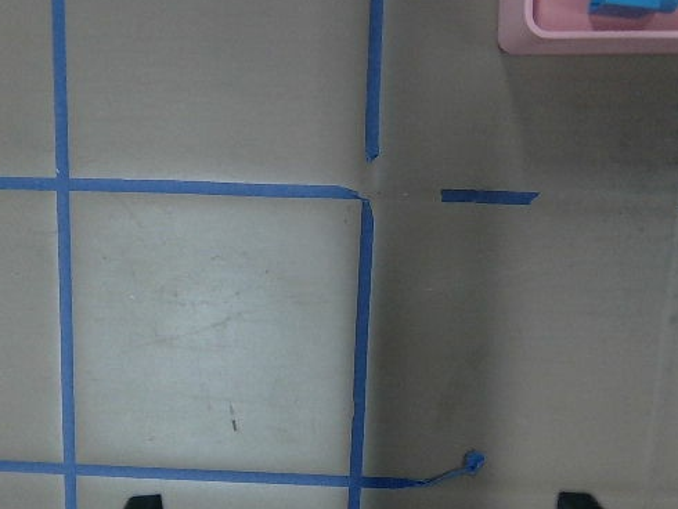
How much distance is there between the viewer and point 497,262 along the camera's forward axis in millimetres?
509

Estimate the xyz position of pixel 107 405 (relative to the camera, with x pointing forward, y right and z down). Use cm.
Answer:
(52.3, -19.2, 12.6)

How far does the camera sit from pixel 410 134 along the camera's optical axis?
1.627 feet

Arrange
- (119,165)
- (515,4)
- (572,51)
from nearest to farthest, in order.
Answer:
(515,4) → (572,51) → (119,165)

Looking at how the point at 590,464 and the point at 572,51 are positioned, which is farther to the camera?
the point at 590,464

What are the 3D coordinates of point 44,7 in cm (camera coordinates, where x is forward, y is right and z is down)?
(48.2, -22.3, -18.7)

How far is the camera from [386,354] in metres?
0.518

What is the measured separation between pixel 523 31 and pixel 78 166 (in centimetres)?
33.9

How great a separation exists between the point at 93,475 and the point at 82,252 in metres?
0.190

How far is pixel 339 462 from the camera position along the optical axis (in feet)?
1.738

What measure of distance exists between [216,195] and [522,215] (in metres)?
0.238

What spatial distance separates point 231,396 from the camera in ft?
1.713

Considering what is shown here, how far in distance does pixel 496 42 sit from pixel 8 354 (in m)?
0.458

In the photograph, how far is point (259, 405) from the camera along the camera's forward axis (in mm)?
523

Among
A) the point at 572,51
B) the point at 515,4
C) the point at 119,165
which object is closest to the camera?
the point at 515,4

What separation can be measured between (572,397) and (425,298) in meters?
0.145

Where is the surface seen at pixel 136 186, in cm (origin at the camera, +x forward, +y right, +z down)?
(49.9, -15.9, -5.4)

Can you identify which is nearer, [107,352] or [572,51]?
[572,51]

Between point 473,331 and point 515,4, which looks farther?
point 473,331

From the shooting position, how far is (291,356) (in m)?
0.518

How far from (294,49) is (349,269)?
173 mm

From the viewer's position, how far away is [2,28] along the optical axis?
0.484 m

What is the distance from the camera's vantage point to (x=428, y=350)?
518mm
